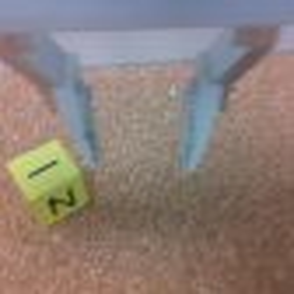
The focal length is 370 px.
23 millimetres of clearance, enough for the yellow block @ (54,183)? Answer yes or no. no
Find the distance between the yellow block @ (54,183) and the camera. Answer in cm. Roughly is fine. 22 centimetres
